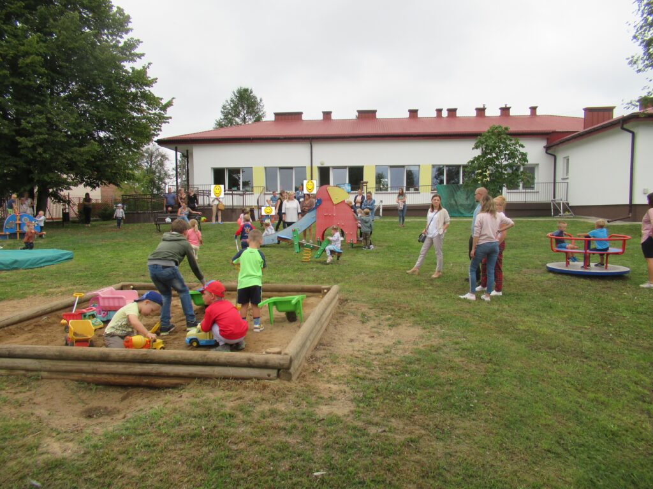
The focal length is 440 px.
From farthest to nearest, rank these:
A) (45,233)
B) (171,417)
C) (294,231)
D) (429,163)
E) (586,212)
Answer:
(429,163)
(586,212)
(45,233)
(294,231)
(171,417)

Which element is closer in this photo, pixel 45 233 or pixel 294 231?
pixel 294 231

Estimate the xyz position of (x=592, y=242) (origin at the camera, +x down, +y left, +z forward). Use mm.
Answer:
(-39, -6440, 10758)

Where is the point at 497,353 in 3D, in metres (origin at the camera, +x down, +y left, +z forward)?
(1.29, -2.02, 5.26)

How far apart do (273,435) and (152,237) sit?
52.9ft

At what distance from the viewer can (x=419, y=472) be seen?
312cm

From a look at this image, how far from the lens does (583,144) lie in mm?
25094

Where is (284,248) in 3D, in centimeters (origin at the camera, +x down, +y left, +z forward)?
(14, 143, 1499)

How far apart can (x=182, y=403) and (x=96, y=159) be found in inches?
945

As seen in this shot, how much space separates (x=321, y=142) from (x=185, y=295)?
24343 millimetres

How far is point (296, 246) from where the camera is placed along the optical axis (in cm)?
1403

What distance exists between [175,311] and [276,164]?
23.2 meters

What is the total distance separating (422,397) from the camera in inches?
163

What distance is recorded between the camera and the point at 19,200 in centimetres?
2183

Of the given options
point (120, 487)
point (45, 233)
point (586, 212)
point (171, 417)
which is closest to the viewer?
point (120, 487)

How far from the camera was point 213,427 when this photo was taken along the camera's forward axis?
3576mm

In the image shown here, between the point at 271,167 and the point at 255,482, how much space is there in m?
27.7

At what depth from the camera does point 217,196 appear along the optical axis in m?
25.6

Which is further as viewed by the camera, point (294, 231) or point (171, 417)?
point (294, 231)

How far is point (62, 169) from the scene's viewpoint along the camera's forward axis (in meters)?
22.5

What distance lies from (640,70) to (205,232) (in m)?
19.3

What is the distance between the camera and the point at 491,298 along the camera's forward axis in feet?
26.3

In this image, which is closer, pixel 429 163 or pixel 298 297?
pixel 298 297
